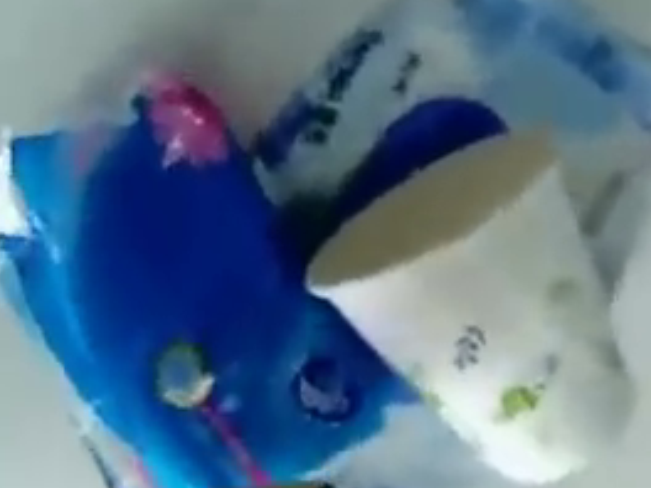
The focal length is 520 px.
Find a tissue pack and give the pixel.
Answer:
[521, 60]

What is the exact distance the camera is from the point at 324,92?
0.169 meters

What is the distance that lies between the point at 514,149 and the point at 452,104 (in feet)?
0.171

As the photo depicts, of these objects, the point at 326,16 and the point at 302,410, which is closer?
the point at 302,410

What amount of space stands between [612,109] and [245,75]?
129mm

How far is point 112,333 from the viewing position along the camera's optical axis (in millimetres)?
142

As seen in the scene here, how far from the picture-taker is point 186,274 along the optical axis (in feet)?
0.490

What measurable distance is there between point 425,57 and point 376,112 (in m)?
0.025

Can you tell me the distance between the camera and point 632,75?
0.484 ft

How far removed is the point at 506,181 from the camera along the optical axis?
0.347 feet

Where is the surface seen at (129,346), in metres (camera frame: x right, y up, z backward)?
(-0.059, -0.027, -0.142)

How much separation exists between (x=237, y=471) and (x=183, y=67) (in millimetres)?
131

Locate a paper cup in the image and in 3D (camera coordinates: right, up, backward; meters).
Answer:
(474, 316), at (0.030, -0.015, -0.101)

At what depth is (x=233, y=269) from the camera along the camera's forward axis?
0.150m

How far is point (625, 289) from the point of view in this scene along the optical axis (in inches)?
7.03

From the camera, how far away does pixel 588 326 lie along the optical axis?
0.111 meters

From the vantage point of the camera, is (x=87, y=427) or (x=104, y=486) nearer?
(x=87, y=427)

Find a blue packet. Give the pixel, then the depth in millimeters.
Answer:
(141,304), 146 millimeters

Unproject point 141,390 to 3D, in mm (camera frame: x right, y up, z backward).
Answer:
(-55, -39, -139)

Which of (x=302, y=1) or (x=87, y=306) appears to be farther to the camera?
(x=302, y=1)
